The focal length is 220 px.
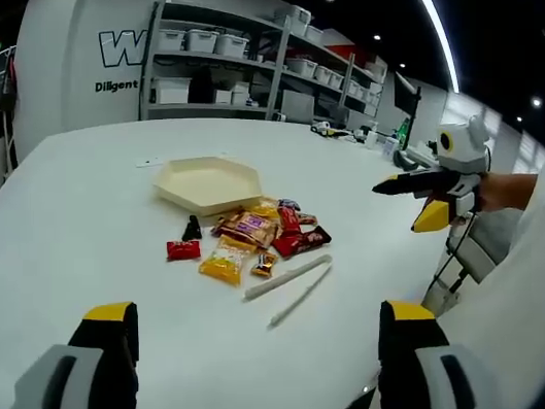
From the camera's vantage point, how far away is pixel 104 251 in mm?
225

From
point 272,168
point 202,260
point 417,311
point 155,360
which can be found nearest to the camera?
point 417,311

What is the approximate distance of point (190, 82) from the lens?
6.634ft

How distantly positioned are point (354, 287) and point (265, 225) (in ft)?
0.545

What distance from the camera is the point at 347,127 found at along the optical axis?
330.2cm

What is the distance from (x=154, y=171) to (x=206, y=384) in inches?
17.62

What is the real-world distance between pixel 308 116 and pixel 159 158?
252.8cm

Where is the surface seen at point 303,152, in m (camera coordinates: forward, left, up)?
(0.822, -0.120, 0.199)

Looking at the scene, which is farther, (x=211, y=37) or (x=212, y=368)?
(x=211, y=37)

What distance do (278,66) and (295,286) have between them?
2.589 metres

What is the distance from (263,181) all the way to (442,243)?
0.511 metres

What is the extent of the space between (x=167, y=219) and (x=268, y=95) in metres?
2.817

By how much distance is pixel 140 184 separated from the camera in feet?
1.271

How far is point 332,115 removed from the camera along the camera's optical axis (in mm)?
3779

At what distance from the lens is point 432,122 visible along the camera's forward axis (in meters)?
3.927

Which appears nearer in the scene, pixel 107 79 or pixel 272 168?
pixel 272 168

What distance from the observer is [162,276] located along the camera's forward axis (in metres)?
0.225

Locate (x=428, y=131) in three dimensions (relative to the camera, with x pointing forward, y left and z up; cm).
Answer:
(404.9, -377.4, 176.7)

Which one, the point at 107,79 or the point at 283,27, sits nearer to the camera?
the point at 107,79

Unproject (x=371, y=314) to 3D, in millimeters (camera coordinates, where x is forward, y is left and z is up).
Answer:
(239, -132, -142)

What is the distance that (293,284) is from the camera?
264mm

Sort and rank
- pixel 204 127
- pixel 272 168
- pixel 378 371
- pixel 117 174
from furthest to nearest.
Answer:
pixel 204 127
pixel 272 168
pixel 117 174
pixel 378 371

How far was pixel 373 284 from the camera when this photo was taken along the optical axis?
11.35 inches
